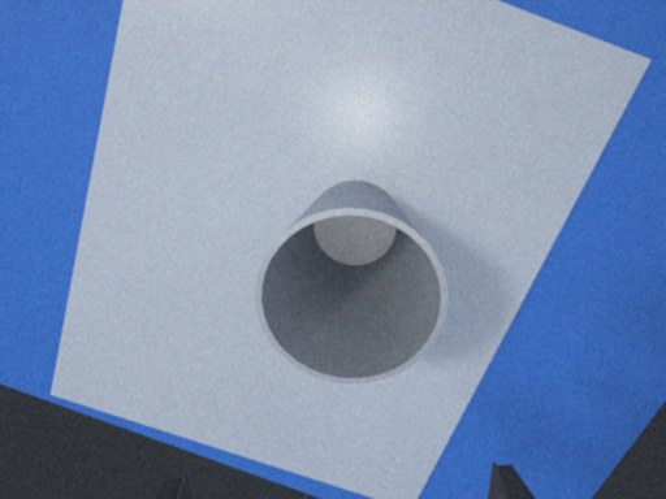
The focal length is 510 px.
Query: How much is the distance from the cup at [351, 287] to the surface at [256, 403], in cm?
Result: ~13.2 cm
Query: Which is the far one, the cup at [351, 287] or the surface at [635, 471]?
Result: the surface at [635, 471]
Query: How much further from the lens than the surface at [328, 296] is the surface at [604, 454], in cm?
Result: ~8.6 cm
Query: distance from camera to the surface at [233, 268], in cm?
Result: ~33.8 cm
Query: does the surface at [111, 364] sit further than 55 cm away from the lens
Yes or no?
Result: no
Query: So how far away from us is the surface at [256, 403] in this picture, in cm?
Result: ~37.3 cm
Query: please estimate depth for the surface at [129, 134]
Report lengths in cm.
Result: ~31.3 cm
